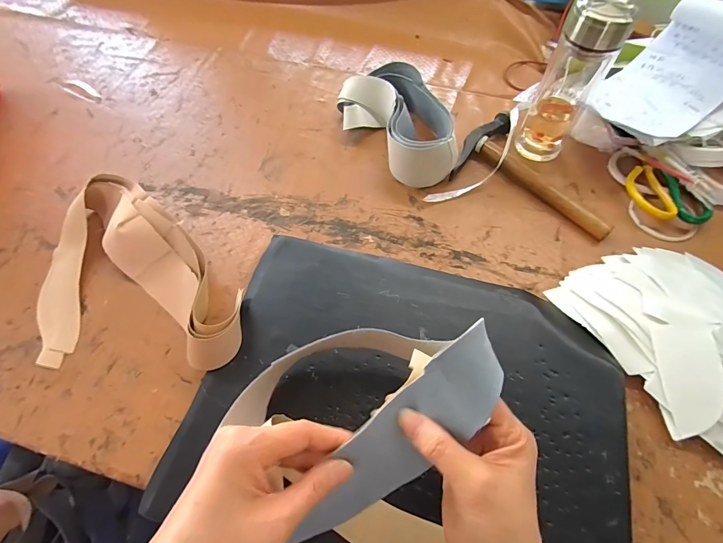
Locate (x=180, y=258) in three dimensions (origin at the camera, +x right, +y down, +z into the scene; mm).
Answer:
(-219, -16, 444)

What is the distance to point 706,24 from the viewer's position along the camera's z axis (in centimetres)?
50.0

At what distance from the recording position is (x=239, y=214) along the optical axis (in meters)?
0.507

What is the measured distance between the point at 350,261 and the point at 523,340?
21.1cm

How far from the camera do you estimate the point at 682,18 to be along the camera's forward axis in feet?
1.688

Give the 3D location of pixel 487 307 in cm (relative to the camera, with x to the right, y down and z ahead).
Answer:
(14.2, 4.1, 41.4)

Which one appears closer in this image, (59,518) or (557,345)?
(557,345)

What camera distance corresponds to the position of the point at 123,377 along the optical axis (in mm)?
399

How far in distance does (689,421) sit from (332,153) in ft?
1.751

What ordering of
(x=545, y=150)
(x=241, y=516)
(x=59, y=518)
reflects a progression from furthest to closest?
(x=59, y=518) > (x=545, y=150) > (x=241, y=516)

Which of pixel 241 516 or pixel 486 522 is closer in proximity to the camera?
pixel 241 516

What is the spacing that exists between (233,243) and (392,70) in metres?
0.372

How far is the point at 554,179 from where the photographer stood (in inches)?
21.20

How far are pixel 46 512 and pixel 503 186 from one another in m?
1.097

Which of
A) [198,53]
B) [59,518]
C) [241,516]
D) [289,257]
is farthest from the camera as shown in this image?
[59,518]

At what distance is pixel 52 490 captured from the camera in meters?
0.785

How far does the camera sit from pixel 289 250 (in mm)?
446

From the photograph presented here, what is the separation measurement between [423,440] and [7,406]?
1.420ft

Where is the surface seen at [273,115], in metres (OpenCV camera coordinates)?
(-0.146, -0.259, 0.611)

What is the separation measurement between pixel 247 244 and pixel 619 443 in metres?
0.464

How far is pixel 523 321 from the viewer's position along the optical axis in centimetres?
40.3

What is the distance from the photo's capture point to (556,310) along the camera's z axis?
0.436 metres

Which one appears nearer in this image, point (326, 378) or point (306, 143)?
point (326, 378)
